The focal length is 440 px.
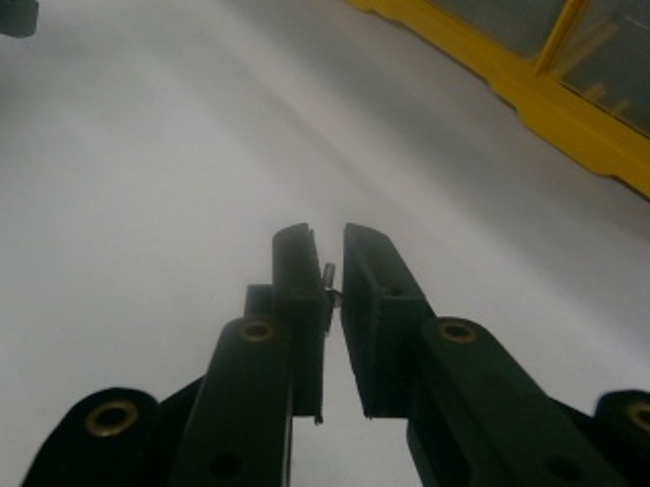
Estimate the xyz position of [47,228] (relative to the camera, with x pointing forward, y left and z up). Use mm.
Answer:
(251, 167, 9)

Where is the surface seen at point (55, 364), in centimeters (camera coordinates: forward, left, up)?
(21.6, 13.9, -6.3)

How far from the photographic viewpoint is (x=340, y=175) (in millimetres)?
264

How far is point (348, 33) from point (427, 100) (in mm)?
82

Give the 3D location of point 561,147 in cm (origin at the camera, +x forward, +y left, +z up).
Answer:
(25.9, -13.2, 5.4)

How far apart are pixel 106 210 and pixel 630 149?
0.286 metres

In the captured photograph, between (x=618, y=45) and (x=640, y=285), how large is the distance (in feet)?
0.376

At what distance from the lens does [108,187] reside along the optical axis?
0.262 metres

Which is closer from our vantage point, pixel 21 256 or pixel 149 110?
pixel 21 256

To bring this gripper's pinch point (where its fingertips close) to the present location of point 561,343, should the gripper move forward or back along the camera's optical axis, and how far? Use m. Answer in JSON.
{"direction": "forward", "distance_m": 0.104}

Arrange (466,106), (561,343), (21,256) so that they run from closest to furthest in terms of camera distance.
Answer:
1. (561,343)
2. (21,256)
3. (466,106)

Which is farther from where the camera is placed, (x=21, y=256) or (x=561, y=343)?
(x=21, y=256)

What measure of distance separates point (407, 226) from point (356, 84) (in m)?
0.109

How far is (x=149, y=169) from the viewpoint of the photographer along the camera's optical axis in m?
0.268

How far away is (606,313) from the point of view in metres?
0.223

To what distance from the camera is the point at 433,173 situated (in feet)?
0.856

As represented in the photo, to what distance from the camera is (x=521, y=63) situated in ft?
0.850

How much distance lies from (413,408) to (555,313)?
0.569ft

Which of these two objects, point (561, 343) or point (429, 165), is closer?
point (561, 343)

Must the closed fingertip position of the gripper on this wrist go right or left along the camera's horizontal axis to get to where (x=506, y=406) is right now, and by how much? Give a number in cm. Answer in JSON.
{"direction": "right", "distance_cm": 2.4}

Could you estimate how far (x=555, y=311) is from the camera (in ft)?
0.734

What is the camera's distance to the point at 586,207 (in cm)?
24.7

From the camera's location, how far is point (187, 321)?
22.5 cm

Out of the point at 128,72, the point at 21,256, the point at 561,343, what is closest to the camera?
the point at 561,343

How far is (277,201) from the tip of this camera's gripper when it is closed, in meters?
0.150

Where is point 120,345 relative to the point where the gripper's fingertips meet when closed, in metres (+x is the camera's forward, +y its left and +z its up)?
(0.106, 0.104, -0.047)

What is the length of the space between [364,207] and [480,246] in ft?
0.211
